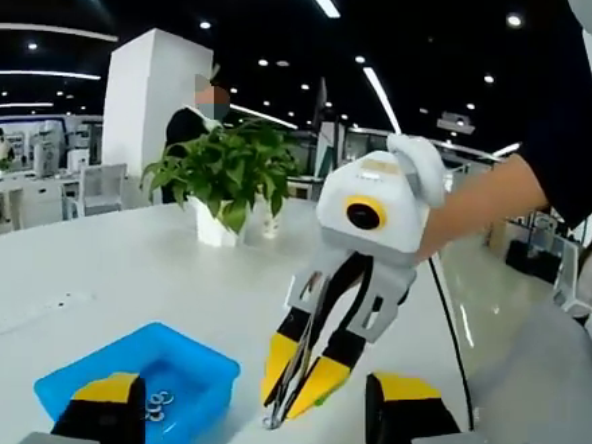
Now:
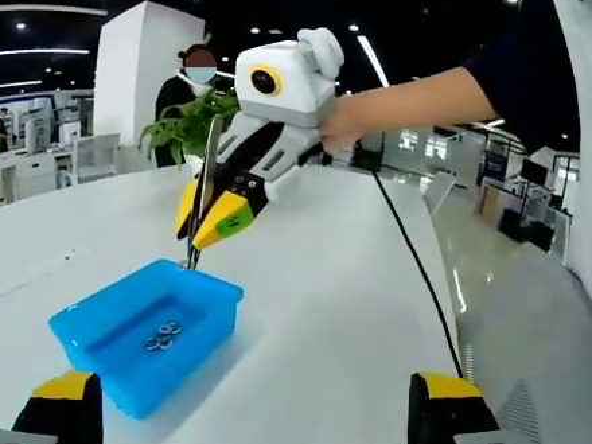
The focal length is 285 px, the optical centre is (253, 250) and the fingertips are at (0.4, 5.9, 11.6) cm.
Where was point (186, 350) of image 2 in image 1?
[178, 424]
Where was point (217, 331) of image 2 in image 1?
[212, 406]
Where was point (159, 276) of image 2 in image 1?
[152, 340]
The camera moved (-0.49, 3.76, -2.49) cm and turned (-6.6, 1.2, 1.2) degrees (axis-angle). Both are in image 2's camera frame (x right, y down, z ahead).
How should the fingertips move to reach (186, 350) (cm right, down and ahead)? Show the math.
Same point in image 1: (178, 424)
Lens distortion: too large to triangulate
Depth: about 22.6 cm
Right of the camera: about -5.7 cm
Down from the camera: about 8.5 cm
From the fingertips = (right, down, depth) - fingertips = (-5.7, 8.5, 22.6) - (0.4, 5.9, 11.6) = (-6.1, 2.6, 11.0) cm
If I closed now, would that point be between the fingertips? no
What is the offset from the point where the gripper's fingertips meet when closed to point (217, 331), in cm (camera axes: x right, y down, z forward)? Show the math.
Same point in image 1: (212, 406)
Lens distortion: too large to triangulate
Depth: about 27.0 cm
Right of the camera: about -3.5 cm
Down from the camera: about 7.9 cm
From the fingertips = (right, down, depth) - fingertips = (-3.5, 7.9, 27.0) - (0.4, 5.9, 11.6) = (-3.9, 2.0, 15.4) cm
If I closed now, would that point be between the fingertips? no
